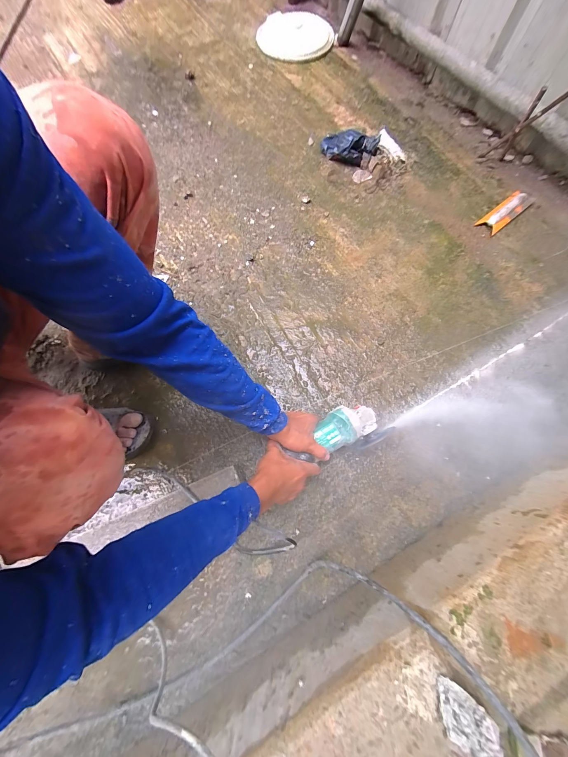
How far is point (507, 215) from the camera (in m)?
0.730
